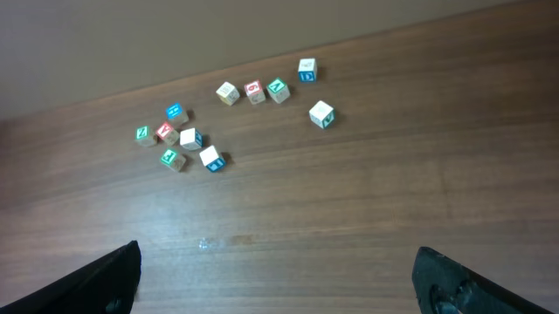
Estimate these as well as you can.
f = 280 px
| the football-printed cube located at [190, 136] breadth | 0.04 m |
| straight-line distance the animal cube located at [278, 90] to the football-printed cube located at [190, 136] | 0.18 m |
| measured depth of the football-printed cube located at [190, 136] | 0.52 m |
